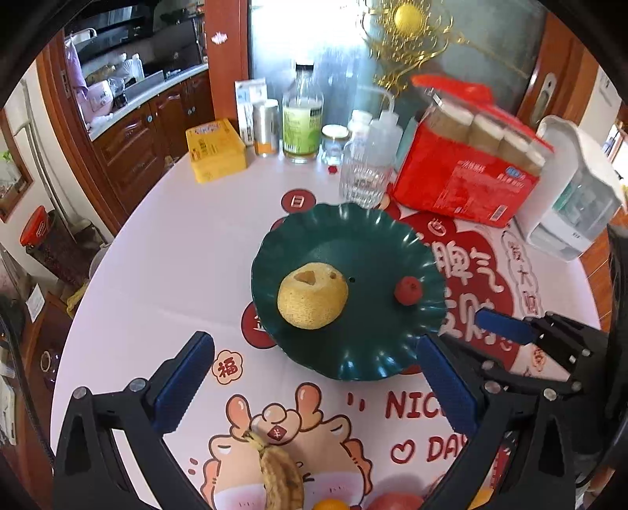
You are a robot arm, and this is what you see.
the spot at [353, 376] camera distance:
21.7 cm
distance camera to the spot at [302, 131]:
38.3 cm
closer: the spot at [325, 172] or the spot at [143, 152]:
the spot at [325, 172]
camera range to the spot at [297, 133]:
38.6 cm
